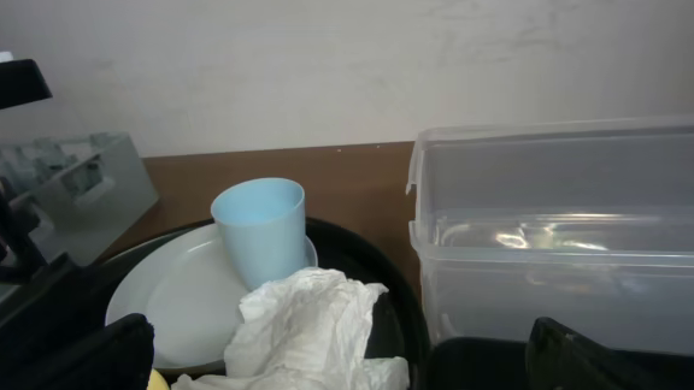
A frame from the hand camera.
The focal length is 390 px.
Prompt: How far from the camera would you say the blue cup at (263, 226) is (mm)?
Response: Around 289 millimetres.

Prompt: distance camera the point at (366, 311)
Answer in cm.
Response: Around 26 centimetres.

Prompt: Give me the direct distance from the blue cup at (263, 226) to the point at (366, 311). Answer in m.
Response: Around 0.10 metres.

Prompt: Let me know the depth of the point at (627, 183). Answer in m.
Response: Around 0.36 metres.

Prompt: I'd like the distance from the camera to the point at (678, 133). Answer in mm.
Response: Around 329 millimetres.

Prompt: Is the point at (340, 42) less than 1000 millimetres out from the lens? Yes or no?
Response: Yes.

